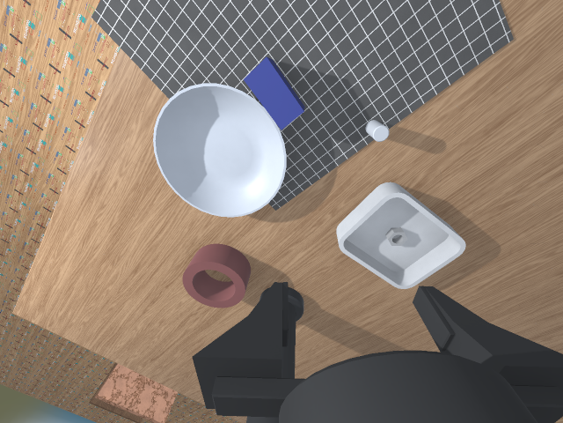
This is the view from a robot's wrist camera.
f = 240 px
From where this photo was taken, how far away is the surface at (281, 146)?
~301 millimeters
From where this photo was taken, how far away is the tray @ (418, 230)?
~379 millimeters
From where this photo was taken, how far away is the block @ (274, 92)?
~259 millimeters
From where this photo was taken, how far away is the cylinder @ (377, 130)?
~275 millimeters
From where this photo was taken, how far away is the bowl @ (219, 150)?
~342 millimeters
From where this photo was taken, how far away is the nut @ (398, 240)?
~384 millimeters
